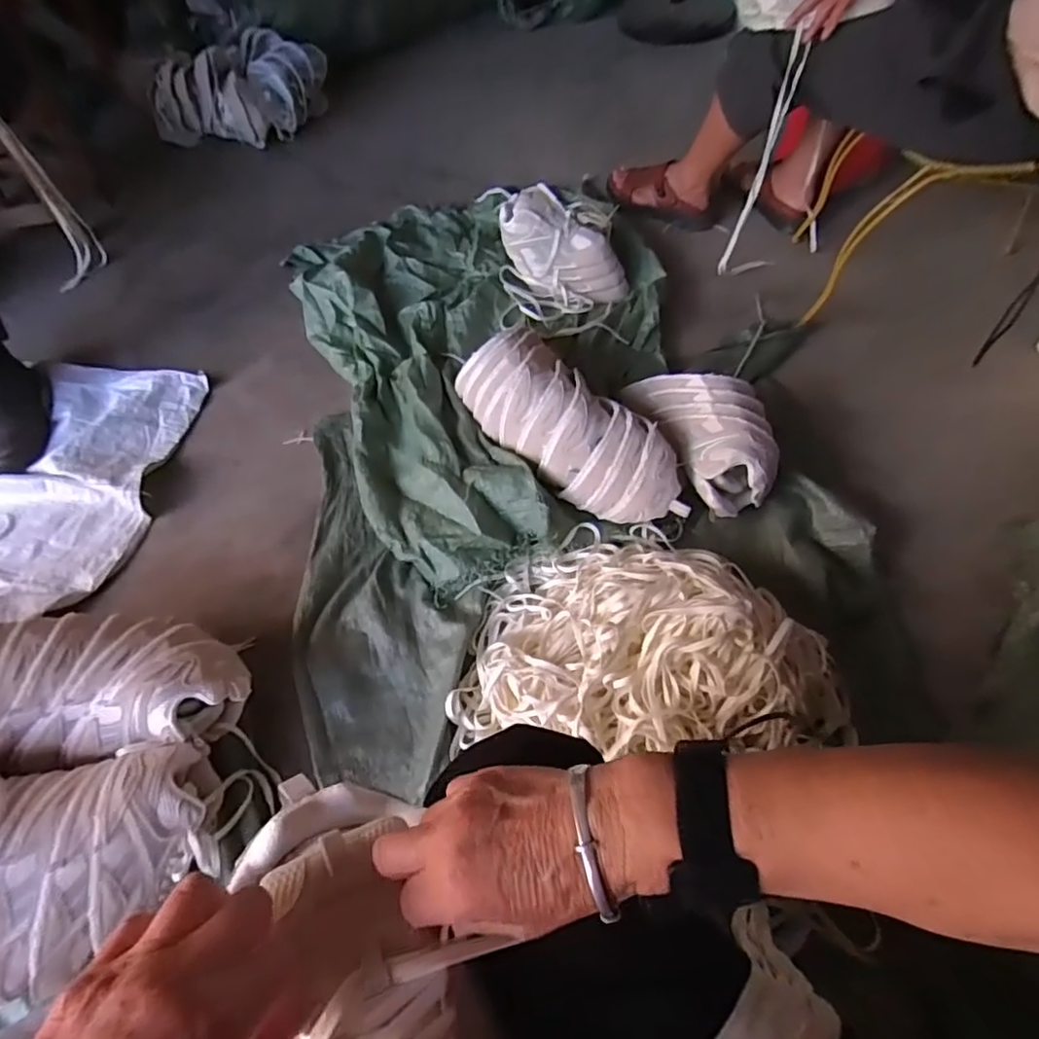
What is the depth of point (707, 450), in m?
0.89
